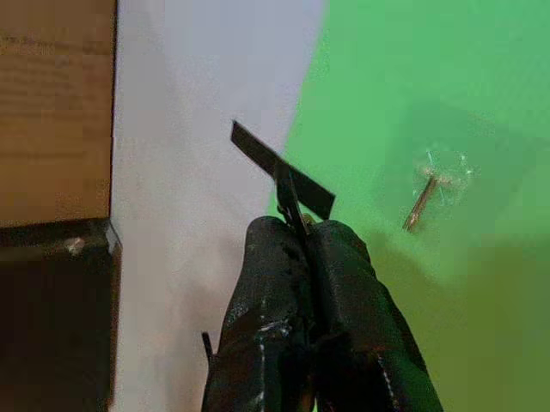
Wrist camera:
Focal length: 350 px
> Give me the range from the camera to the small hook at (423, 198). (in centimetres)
14.3 cm
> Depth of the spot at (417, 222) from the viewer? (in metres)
0.147 m
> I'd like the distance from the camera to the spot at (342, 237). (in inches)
3.3 in
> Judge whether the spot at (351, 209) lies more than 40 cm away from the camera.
no
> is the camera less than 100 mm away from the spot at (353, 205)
no
